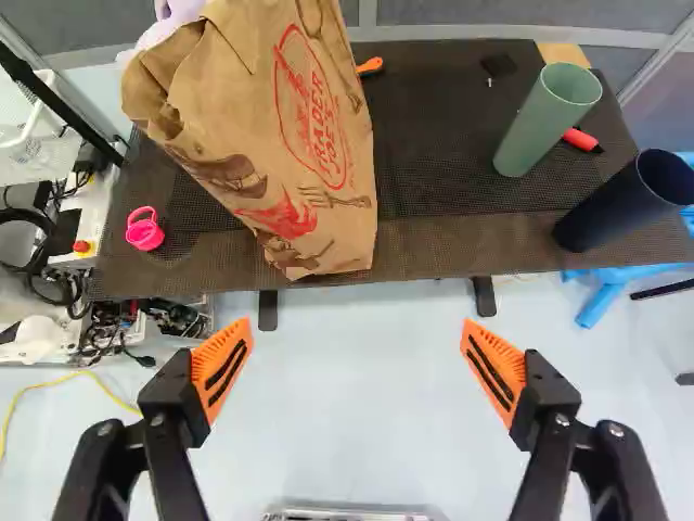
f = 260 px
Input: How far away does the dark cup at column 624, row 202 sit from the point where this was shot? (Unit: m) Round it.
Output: Approx. 0.34 m
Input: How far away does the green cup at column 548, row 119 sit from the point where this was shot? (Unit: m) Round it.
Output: Approx. 0.38 m
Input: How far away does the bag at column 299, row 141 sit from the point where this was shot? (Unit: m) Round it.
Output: Approx. 0.29 m
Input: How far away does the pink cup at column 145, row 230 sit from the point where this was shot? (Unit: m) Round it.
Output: Approx. 0.45 m
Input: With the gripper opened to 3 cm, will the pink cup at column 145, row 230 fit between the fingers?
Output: Nope
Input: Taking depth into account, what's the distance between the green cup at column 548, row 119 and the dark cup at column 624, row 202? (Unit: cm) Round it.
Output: Approx. 16 cm
